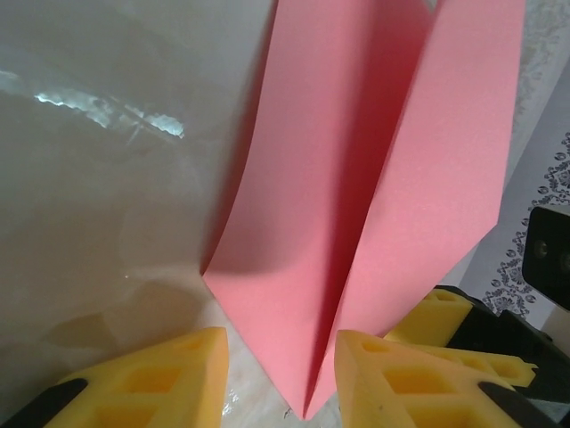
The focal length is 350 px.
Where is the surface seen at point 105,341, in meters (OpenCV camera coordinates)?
(-0.037, 0.027, 0.074)

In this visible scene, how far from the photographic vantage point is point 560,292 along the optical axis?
0.15 m

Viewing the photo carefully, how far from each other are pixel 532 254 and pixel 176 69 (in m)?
0.17

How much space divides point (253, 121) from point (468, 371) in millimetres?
68

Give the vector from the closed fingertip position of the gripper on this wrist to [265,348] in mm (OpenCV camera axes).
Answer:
(-6, 13, 32)

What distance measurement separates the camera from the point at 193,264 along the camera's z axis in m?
0.09

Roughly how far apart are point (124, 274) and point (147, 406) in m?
0.03

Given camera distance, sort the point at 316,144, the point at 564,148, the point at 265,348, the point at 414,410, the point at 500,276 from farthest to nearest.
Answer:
the point at 500,276 → the point at 564,148 → the point at 265,348 → the point at 316,144 → the point at 414,410

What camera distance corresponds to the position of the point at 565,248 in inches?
5.50

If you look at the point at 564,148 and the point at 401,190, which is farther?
the point at 564,148

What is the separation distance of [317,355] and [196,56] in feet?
0.38

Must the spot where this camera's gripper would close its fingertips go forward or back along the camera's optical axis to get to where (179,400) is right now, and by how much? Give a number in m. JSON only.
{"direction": "back", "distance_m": 0.037}

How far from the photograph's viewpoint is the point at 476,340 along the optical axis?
172 millimetres

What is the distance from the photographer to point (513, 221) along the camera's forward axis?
0.61 metres

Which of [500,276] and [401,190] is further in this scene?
[500,276]

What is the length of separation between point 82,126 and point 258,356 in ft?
0.33

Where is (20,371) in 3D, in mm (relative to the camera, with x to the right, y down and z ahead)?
(-47, 28, 62)

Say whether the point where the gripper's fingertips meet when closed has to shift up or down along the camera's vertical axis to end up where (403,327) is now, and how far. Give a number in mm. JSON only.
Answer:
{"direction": "down", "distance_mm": 20}

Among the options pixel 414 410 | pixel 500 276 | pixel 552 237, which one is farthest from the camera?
pixel 500 276

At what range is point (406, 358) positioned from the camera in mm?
72

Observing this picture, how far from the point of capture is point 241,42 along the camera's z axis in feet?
0.23

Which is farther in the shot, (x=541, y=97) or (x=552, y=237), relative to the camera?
(x=541, y=97)

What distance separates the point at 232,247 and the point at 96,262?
3.5 centimetres

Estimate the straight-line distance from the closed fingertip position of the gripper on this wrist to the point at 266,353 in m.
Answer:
0.04

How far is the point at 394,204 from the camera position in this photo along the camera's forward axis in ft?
0.37

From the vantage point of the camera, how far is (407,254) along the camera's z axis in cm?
12.4

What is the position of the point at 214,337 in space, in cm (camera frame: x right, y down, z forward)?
(-1.5, 2.8, 8.2)
